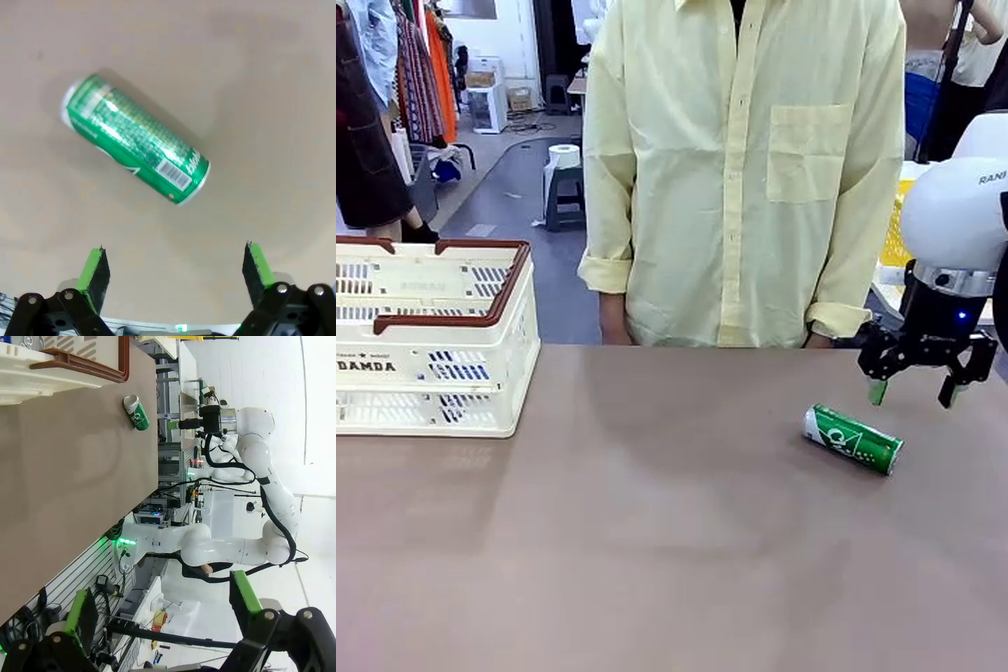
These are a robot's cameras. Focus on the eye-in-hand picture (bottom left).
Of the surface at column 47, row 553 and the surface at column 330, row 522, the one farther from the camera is the surface at column 330, row 522.
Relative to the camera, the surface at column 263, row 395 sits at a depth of 12.1 ft.
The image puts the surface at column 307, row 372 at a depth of 11.1 ft.
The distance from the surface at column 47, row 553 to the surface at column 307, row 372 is 14.7 ft.
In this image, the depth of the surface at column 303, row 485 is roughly 12.9 ft.
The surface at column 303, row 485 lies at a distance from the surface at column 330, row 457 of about 2.3 ft.
